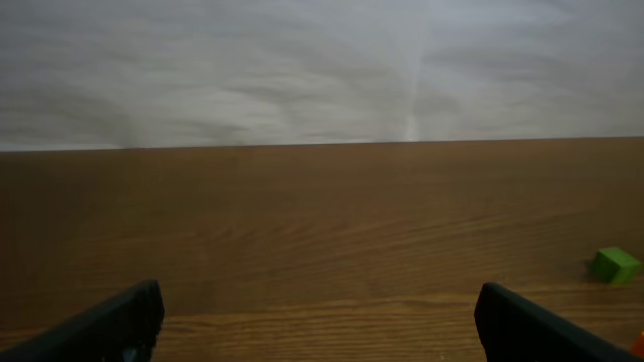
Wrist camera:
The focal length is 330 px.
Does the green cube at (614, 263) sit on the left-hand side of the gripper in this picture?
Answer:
No.
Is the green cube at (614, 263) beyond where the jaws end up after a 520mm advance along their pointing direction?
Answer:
No.
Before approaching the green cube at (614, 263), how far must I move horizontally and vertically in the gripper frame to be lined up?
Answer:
Right: 296mm, down: 151mm.
